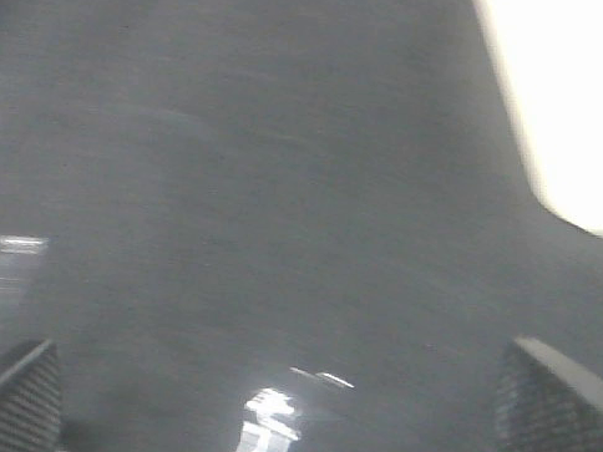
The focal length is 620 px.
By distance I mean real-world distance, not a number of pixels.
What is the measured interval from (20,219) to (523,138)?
363mm

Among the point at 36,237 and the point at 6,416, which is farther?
the point at 36,237

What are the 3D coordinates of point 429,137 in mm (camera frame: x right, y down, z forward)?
(95, -66, 471)

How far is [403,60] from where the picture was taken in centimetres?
51.7

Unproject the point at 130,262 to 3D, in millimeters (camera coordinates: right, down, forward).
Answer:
(-110, 23, 398)

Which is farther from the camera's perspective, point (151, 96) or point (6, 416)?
point (151, 96)

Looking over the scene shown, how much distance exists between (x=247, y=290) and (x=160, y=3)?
297 mm

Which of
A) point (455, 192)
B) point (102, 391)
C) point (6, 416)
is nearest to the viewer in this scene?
point (6, 416)

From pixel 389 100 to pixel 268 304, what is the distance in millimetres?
201

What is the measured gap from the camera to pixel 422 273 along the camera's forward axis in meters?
0.404

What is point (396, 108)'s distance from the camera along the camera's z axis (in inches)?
19.12

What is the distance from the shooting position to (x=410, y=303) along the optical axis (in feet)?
1.285

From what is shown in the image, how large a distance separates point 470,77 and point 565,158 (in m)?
0.101

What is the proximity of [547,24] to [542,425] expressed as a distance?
1.702ft

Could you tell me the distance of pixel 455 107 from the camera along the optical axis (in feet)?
1.605

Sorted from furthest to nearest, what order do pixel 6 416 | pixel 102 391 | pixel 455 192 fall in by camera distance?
pixel 455 192 → pixel 102 391 → pixel 6 416

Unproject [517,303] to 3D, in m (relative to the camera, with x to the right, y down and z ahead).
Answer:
(0.134, 0.048, 0.395)

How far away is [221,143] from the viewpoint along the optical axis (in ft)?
1.500

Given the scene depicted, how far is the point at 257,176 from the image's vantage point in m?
0.442

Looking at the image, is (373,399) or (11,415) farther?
(373,399)

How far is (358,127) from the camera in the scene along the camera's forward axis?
18.63 inches

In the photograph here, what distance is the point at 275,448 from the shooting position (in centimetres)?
33.9

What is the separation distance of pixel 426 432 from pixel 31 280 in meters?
0.254
